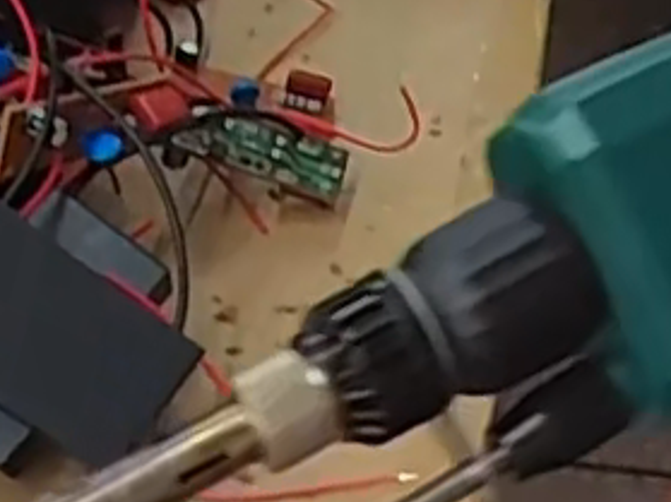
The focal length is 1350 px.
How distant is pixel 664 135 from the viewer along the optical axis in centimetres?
17.0

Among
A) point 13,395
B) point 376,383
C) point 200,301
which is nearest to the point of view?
point 376,383

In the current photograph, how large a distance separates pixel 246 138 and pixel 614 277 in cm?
16.8

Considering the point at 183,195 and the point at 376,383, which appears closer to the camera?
the point at 376,383

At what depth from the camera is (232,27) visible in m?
0.39

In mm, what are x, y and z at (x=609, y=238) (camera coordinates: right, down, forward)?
(35, -1, 168)

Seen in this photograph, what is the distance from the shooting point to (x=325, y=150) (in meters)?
0.33

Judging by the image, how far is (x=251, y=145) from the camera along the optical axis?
12.75 inches

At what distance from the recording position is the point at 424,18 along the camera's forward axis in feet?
1.27

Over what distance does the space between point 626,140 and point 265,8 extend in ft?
0.76

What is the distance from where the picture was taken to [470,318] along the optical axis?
16.3cm

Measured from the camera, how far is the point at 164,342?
25.5 centimetres

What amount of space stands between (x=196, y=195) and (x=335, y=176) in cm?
3.4

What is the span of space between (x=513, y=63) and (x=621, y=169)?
0.671 ft

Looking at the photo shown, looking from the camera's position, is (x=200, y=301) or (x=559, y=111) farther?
(x=200, y=301)

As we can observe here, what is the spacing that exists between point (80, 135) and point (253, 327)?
2.20 inches

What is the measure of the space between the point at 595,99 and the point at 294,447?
0.189 ft

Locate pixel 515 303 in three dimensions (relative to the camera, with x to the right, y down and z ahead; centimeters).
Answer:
(2.2, 0.6, 16.4)

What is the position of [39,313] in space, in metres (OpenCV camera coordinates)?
(-0.052, 0.011, 0.251)

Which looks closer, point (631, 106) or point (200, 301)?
point (631, 106)

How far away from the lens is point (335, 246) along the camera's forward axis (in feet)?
1.05

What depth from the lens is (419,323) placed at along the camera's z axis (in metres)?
0.16

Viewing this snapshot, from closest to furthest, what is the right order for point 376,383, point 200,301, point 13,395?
point 376,383
point 13,395
point 200,301
